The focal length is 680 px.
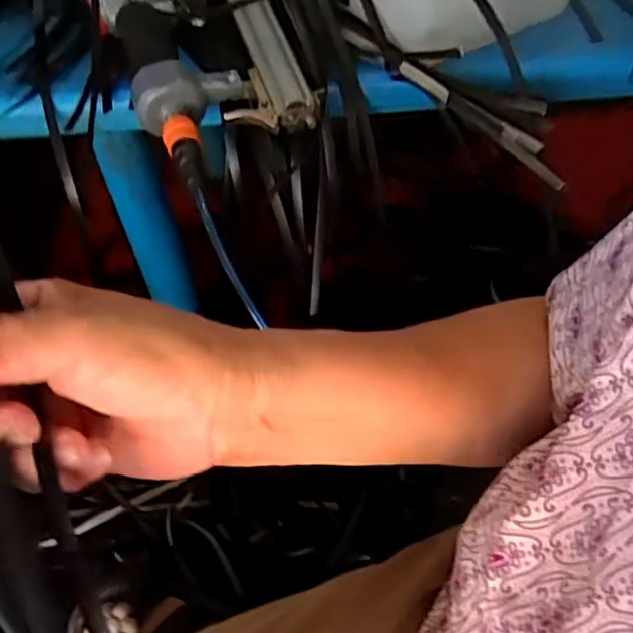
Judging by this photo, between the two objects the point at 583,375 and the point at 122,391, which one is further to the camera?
the point at 583,375

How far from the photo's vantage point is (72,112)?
0.60m

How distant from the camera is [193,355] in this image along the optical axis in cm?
24.1

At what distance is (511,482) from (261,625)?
0.608 feet

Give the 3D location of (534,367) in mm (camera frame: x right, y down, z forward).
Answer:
(102, 26, 323)

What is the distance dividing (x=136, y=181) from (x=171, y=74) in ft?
0.71

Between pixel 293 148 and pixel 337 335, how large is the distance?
12.38 inches

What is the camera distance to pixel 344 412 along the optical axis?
29.1 centimetres

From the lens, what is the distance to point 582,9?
2.054 feet

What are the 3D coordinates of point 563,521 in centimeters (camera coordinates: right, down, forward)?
(8.6, 7.2, 23.5)

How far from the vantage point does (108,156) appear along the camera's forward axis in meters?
0.73

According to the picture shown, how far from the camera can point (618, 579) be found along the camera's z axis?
203 millimetres

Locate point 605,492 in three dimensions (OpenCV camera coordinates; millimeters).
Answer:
(99, 61, 232)

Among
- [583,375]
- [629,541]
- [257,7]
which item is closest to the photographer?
[629,541]

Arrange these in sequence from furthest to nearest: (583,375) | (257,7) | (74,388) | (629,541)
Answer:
(257,7) → (583,375) → (74,388) → (629,541)

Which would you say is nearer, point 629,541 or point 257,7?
point 629,541

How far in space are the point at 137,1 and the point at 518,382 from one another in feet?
1.62

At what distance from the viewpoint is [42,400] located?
0.23m

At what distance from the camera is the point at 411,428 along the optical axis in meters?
0.31

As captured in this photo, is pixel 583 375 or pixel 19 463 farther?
pixel 583 375

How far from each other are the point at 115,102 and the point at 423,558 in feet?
1.49

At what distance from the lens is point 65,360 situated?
226mm

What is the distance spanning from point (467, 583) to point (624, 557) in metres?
0.07
